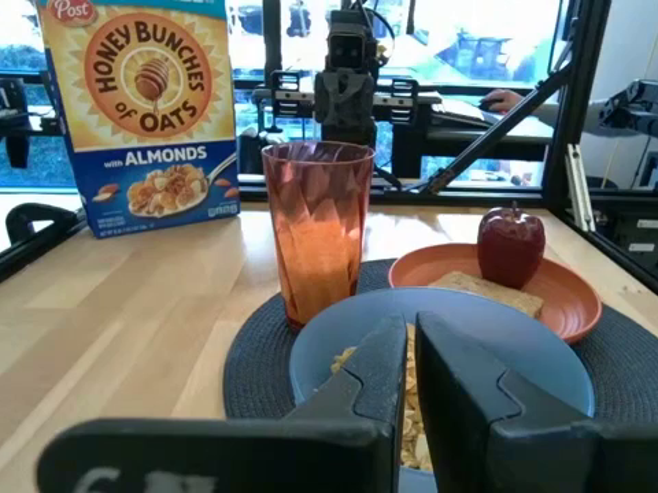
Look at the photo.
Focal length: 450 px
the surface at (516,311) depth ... 0.30 metres.
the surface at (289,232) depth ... 0.36 metres.
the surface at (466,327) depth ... 0.32 metres.
